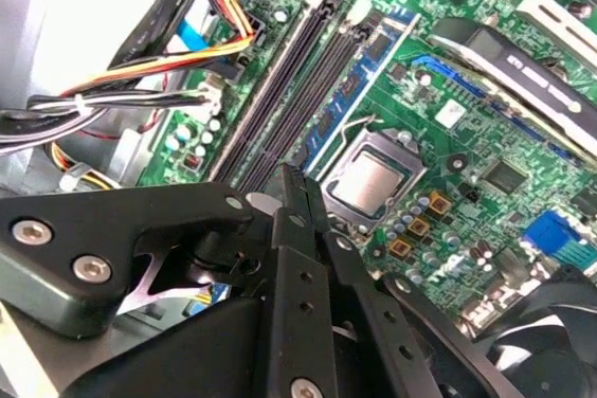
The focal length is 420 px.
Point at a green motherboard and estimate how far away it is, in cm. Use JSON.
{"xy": [468, 165], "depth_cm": 24.5}
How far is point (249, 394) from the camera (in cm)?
7.0
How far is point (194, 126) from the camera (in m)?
0.241
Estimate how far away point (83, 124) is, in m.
0.197
